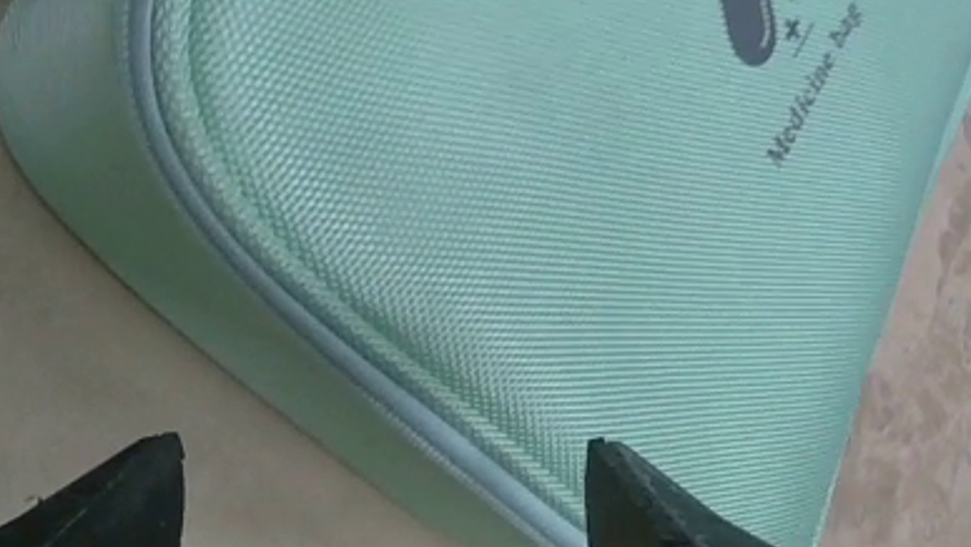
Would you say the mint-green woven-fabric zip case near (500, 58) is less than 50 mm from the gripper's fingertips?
No.
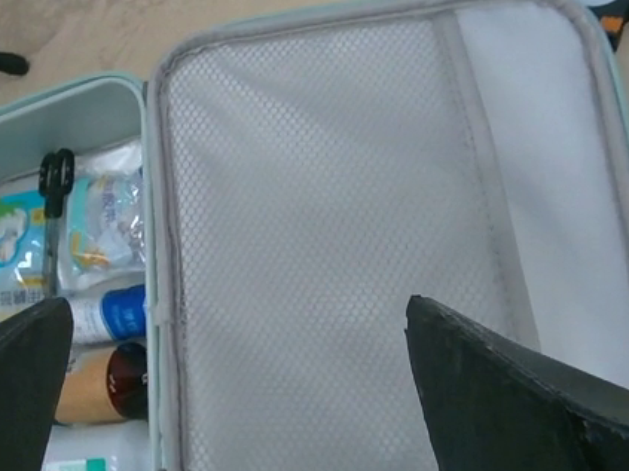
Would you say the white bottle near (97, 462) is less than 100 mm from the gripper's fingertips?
No.
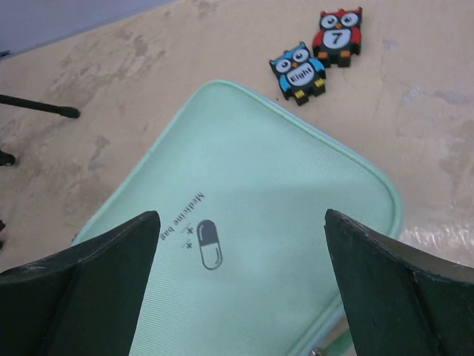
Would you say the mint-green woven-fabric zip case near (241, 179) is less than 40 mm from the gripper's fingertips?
No.
